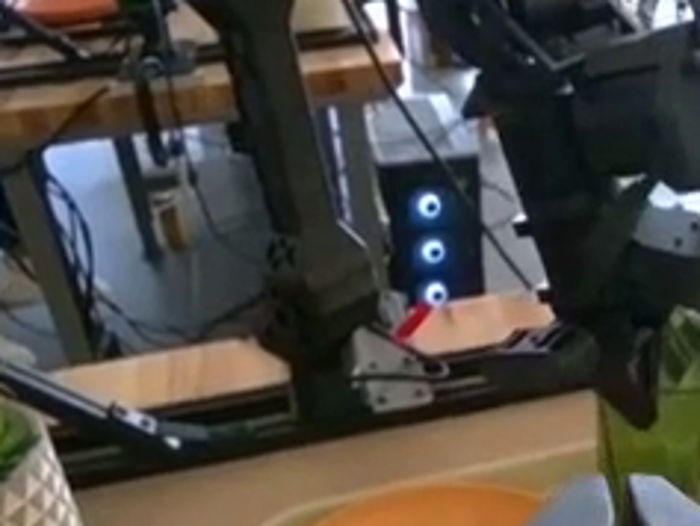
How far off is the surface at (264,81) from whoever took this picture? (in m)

0.674

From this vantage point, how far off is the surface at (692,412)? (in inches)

21.5

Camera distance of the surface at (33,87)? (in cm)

186.8

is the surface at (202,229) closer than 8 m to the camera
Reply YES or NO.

YES

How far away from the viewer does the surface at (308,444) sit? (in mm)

825

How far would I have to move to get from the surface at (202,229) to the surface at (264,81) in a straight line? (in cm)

256.7

